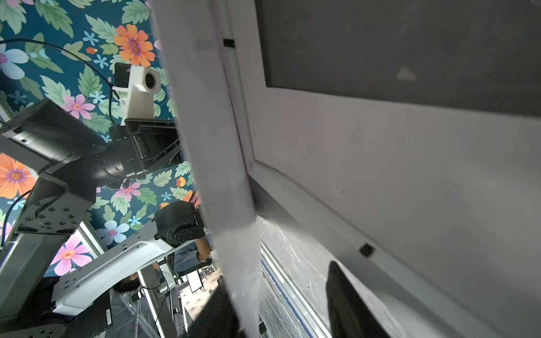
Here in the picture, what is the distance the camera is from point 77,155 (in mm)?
245

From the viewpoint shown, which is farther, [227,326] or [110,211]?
[110,211]

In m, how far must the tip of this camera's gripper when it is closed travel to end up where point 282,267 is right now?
0.192

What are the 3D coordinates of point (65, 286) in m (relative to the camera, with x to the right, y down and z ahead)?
(-0.400, 0.211, 0.346)

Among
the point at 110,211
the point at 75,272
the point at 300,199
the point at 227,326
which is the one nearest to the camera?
the point at 227,326

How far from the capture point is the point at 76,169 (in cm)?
25.2

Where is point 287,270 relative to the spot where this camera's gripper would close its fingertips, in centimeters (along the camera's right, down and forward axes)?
(0.7, 8.1, 15.3)

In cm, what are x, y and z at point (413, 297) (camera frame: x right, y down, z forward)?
(4.5, 4.4, 6.6)

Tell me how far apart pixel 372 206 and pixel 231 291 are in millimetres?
62

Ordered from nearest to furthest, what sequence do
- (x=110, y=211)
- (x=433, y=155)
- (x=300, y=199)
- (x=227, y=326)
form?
(x=433, y=155), (x=227, y=326), (x=300, y=199), (x=110, y=211)

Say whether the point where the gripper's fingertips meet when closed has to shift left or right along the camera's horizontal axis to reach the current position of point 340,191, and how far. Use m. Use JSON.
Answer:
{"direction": "right", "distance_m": 0.025}

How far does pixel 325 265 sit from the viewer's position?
15.5 centimetres

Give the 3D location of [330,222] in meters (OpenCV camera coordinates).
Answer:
(0.023, 0.027, 0.091)

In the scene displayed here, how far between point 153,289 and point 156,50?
2.937 feet

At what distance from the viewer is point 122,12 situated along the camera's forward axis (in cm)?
53.0

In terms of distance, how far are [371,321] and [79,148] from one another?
13.94 inches

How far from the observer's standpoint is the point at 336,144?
0.072 m

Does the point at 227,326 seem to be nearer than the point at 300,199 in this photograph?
Yes

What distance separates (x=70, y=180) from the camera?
24.8cm

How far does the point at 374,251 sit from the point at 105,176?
0.345 metres

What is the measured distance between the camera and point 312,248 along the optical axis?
165mm

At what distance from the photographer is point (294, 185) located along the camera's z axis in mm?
109

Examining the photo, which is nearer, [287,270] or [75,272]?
[287,270]

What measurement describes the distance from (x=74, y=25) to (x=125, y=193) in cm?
45.9

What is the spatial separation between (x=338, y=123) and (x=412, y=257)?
0.159ft

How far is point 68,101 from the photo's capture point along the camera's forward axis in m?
0.522

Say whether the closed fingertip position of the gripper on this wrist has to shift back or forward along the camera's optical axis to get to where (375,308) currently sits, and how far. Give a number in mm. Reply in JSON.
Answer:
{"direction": "forward", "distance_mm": 25}
